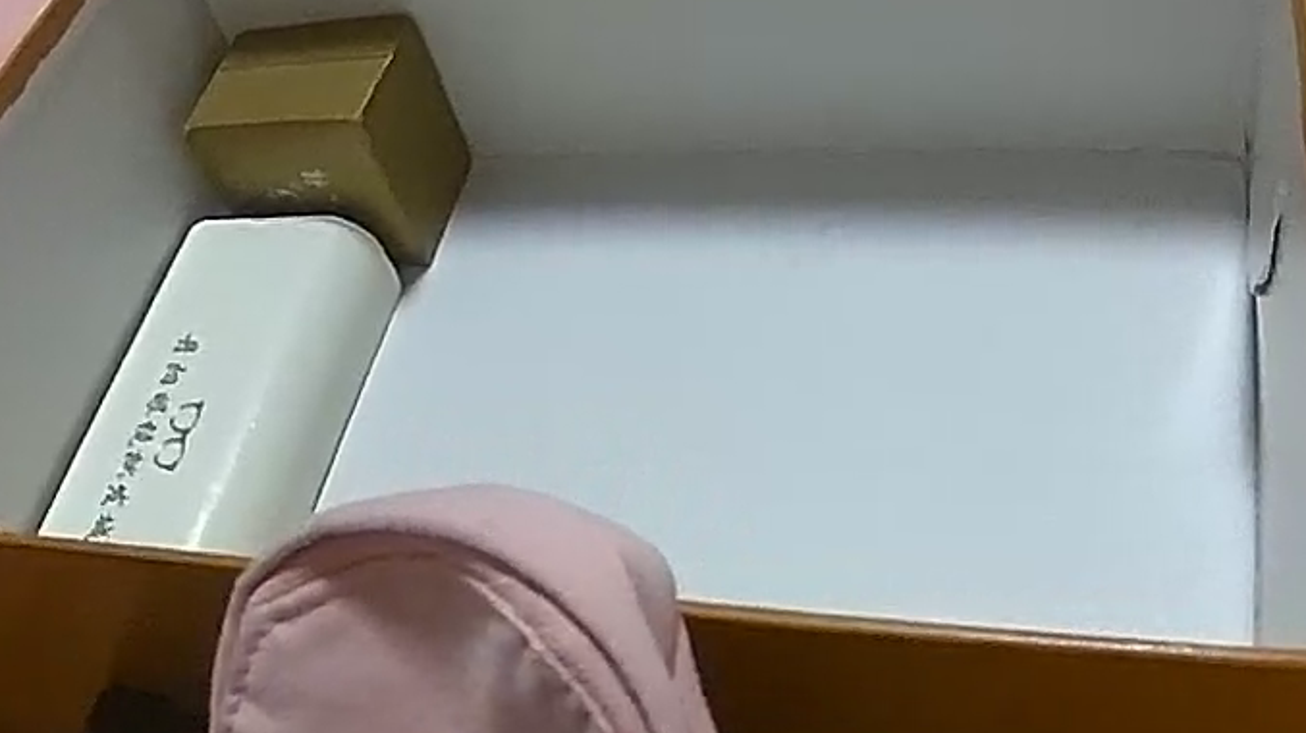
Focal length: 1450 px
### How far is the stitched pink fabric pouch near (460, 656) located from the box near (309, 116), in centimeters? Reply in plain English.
Roughly 26.2 cm in a straight line.

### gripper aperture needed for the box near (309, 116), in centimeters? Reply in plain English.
About 8.0 cm, judging by the image.

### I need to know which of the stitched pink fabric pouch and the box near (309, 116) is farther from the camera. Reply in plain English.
I'd go with the box.

